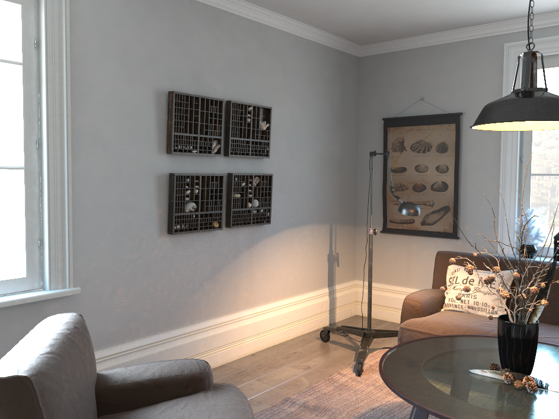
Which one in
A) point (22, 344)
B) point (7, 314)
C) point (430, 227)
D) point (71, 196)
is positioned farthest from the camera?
point (430, 227)

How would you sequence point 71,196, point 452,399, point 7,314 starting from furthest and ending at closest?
point 71,196, point 7,314, point 452,399

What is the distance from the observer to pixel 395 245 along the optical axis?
5.19 m

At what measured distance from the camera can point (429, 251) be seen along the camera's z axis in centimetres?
497

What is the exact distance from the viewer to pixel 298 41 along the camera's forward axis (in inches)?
180

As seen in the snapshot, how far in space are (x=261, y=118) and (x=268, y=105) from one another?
0.16m

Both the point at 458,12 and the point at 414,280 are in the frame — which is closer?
the point at 458,12

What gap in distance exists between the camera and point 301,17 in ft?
14.2

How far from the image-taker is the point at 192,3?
12.0 ft

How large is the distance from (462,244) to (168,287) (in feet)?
8.84

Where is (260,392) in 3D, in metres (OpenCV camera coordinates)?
(-0.13, 1.21, 3.47)

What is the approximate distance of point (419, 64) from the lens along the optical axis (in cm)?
495

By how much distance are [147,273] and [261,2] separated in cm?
217

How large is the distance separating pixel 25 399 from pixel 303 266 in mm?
3295

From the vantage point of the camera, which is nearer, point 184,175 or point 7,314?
point 7,314

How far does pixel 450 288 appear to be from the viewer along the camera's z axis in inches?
159

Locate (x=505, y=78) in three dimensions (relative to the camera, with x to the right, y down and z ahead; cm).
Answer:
(190, -110, 443)

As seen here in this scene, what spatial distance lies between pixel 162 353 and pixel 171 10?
2298 millimetres

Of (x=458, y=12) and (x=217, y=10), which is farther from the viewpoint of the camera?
(x=458, y=12)

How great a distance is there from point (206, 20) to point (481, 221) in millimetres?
2875

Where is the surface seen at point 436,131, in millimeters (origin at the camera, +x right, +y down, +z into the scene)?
(1444, -714, 4832)

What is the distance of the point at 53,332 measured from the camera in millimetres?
2097

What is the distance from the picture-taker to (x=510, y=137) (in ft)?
14.6
